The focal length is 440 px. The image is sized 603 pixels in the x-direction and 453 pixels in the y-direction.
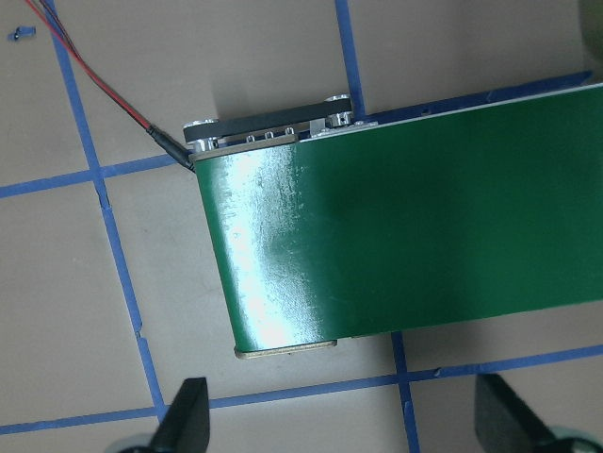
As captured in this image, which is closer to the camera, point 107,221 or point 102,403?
point 107,221

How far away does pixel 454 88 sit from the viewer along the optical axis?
14.12 inches

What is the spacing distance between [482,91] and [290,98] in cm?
15.8

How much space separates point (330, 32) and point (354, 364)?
0.295 metres

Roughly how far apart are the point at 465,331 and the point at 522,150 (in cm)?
18.0

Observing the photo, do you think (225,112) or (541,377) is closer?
(225,112)

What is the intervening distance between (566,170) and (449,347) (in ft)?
0.619

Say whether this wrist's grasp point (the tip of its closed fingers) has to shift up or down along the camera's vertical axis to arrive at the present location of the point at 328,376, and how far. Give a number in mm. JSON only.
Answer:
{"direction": "down", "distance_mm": 84}

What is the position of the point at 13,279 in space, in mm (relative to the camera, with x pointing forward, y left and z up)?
(419, 279, -50)

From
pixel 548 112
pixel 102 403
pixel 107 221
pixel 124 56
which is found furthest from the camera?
pixel 102 403

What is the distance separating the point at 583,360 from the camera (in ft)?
1.307

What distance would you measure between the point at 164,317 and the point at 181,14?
26.9 centimetres

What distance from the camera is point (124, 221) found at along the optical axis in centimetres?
40.0

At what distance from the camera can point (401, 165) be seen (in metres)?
0.305

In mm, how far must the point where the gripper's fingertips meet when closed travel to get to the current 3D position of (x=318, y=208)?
170

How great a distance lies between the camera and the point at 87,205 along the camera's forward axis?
0.399 meters

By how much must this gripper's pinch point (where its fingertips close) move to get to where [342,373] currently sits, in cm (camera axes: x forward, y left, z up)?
(25.6, -2.4, -8.0)

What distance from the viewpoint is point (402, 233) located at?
0.314 meters

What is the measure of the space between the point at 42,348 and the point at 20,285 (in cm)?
6.7

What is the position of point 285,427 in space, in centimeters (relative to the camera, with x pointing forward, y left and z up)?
(43.1, 1.8, -19.6)

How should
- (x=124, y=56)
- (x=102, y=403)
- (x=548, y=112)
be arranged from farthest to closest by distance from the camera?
(x=102, y=403) > (x=124, y=56) > (x=548, y=112)

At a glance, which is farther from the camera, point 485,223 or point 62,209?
point 62,209

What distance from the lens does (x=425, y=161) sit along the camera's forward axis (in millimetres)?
304

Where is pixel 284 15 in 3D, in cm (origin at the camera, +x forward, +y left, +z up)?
(35.6, 1.6, 17.3)

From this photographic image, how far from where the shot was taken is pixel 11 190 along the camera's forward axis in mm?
401

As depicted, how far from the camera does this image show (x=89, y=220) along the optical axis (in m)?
0.402

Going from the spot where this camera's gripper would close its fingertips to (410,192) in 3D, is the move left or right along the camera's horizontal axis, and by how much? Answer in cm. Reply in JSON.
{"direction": "right", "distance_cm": 6.2}
